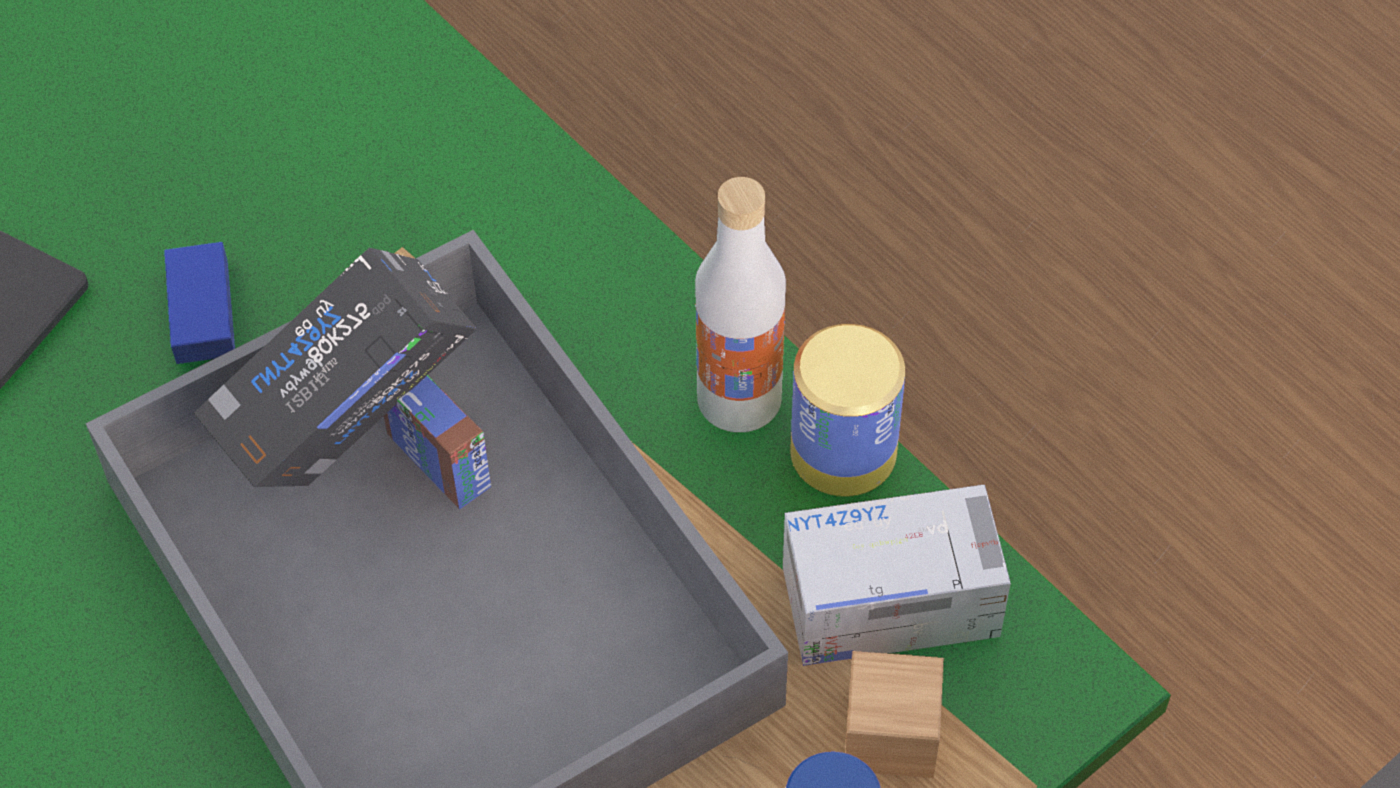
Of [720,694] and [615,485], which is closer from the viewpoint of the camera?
[720,694]

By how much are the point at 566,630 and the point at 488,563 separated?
0.07 meters

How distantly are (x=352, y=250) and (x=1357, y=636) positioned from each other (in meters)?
1.26

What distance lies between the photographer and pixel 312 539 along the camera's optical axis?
173.5 centimetres

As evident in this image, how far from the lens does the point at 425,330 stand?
162.1 centimetres

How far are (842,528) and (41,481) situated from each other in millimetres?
564

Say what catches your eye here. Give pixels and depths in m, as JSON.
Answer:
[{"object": "cube", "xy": [895, 712], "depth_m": 1.597}, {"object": "bottle", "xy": [740, 316], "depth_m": 1.669}]

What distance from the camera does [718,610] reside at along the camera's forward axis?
1666 millimetres

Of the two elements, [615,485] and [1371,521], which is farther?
[1371,521]

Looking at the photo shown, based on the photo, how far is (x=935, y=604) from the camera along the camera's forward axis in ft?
5.38

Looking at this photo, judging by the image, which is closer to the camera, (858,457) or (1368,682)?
(858,457)

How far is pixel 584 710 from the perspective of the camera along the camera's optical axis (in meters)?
1.66

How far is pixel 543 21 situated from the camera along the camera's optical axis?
3.11 m

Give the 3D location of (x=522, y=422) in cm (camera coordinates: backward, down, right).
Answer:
(-178.6, 2.0, -12.5)

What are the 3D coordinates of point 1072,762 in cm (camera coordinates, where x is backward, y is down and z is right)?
(-164.2, 23.9, 24.1)

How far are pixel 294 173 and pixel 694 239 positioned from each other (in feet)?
3.44

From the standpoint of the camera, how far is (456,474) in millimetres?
1711

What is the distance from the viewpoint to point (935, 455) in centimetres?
275.6
